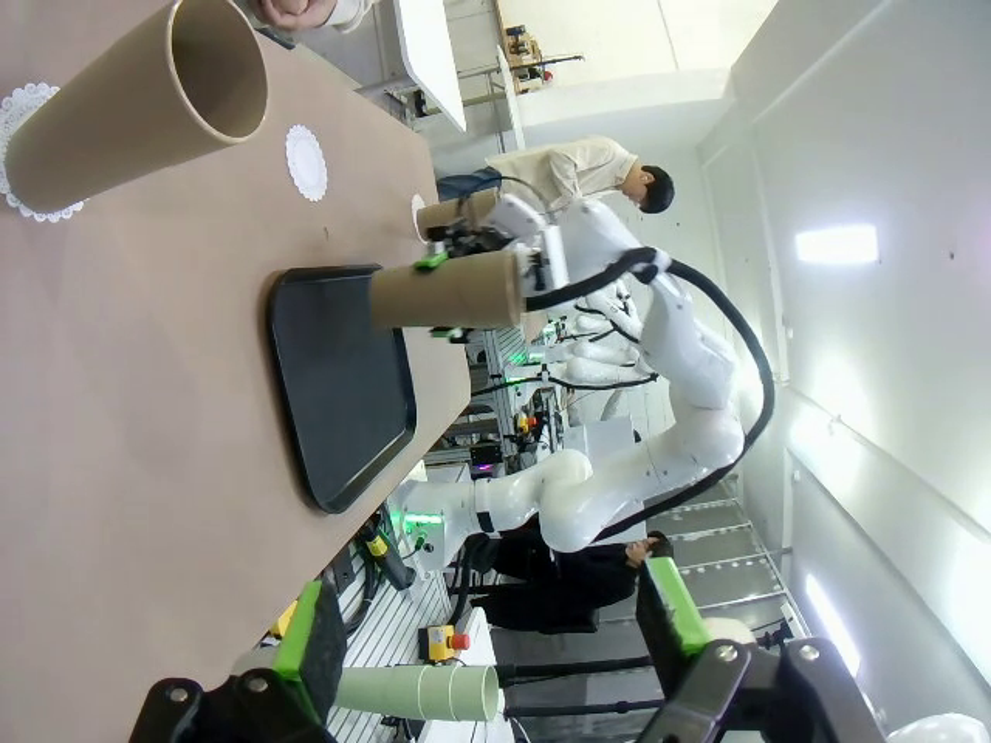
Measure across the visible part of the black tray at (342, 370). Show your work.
Actual size ≈ 26.1 cm
Edges: (322, 268), (365, 485)
Apparent size = √((365 - 322)² + (485 - 268)²) = 221 px
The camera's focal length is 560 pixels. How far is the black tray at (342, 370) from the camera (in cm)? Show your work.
Depth = focal length × actual size / apparent size = 560 × 26.1 / 221 = 66.1 cm
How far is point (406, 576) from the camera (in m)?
0.991
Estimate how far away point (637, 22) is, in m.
3.941
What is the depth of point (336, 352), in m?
0.649
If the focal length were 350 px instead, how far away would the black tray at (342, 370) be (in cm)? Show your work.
Depth = focal length × actual size / apparent size = 350 × 26.1 / 221 = 41.3 cm
